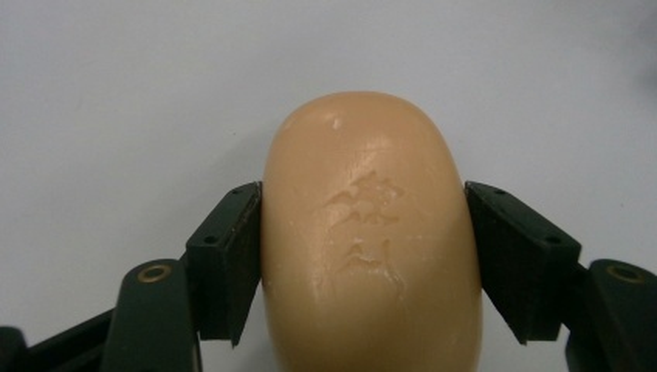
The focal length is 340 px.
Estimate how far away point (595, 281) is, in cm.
6.1
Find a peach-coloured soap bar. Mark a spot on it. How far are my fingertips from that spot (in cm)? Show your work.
Where the fingertips would meet: pixel (357, 208), depth ≈ 11.4 cm
Peach-coloured soap bar: pixel (371, 270), depth ≈ 7.4 cm
Forward = object depth - fingertip depth = 7.4 - 11.4 = -4.0 cm
Right of the fingertips ≈ 0.0 cm
Down from the fingertips ≈ 1.1 cm
Total distance = √(forward² + right² + down²) = √((-4.0)² + 0.0² + 1.1²) = 4.1 cm
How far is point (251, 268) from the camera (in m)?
0.083
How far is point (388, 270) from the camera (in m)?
0.074
